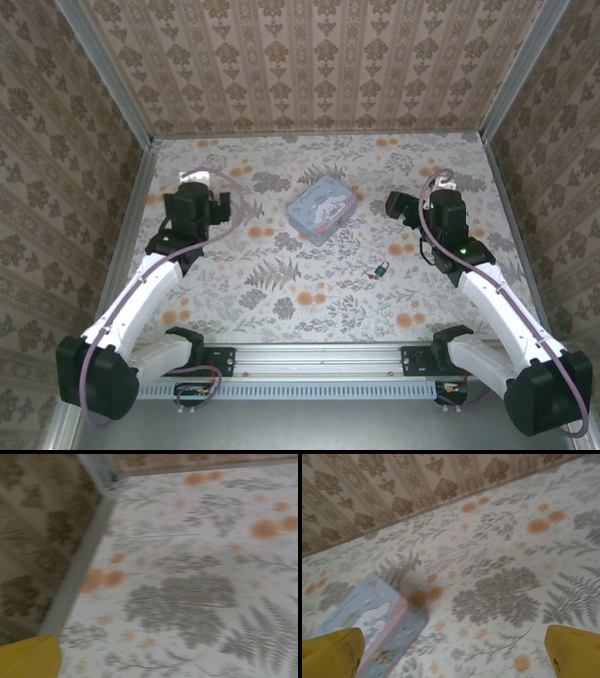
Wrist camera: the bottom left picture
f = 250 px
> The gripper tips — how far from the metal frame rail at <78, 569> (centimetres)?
37.7
